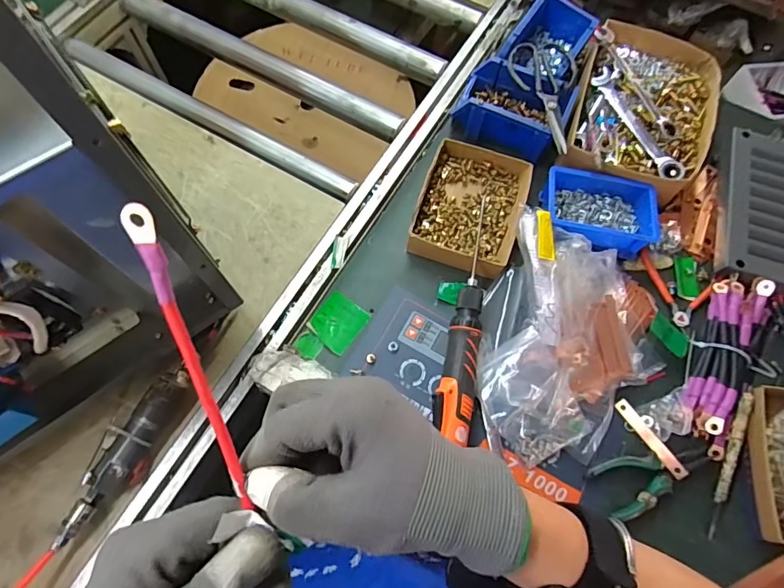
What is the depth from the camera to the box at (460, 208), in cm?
66.5
